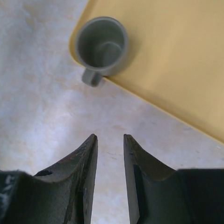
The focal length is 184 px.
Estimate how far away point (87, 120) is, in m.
0.284
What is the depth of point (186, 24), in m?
0.249
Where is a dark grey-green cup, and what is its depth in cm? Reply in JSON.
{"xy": [101, 45], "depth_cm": 26.6}
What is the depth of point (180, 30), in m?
0.251
